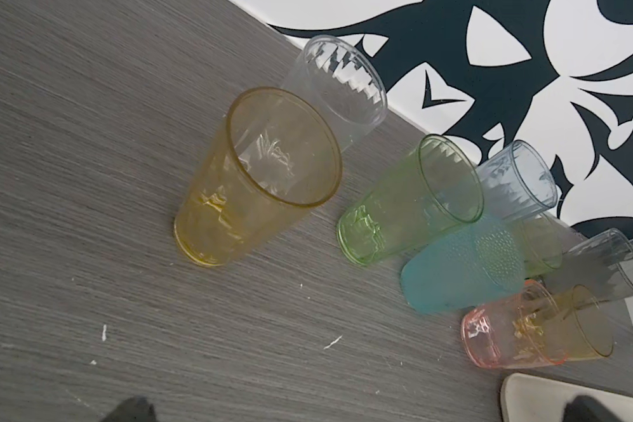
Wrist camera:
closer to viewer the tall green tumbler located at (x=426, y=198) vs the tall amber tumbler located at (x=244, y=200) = tall amber tumbler
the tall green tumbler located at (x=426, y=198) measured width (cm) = 7.0
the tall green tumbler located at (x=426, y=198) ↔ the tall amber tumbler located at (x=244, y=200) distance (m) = 0.153
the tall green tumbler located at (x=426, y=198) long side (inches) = 5.9
